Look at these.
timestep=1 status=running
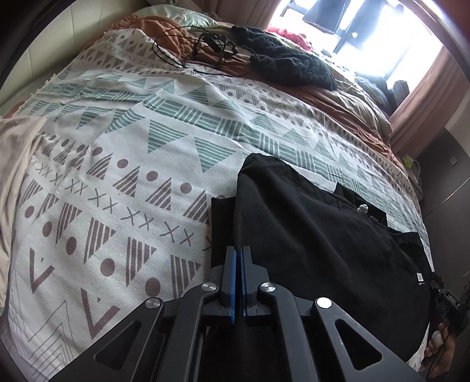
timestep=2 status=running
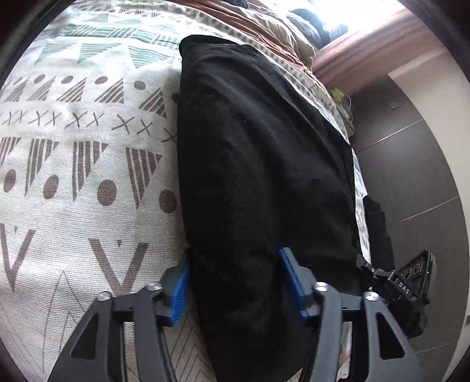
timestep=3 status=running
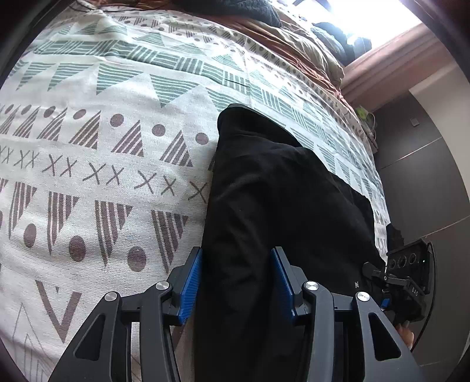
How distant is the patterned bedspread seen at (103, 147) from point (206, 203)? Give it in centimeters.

Around 10.4 cm.

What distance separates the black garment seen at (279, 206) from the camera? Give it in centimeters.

Around 14.2 cm.

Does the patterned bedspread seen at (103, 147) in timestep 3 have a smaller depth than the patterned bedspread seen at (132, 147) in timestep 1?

Yep.

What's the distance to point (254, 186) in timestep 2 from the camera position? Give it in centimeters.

Around 11.4 cm.

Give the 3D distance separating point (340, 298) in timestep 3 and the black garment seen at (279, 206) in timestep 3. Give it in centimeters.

Around 8.8 cm.

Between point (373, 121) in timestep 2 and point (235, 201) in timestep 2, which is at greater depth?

Point (373, 121) in timestep 2.

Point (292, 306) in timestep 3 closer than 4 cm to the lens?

Nope.

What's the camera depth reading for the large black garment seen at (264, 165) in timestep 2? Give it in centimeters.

Around 12.9 cm.

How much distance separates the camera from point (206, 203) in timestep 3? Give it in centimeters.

Around 15.0 cm.

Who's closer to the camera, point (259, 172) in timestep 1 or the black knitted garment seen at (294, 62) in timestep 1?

Point (259, 172) in timestep 1.

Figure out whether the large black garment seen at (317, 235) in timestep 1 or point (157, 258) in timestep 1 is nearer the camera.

Point (157, 258) in timestep 1.

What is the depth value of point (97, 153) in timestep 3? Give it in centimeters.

Around 11.0 cm.

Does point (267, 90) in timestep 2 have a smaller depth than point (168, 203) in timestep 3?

Nope.

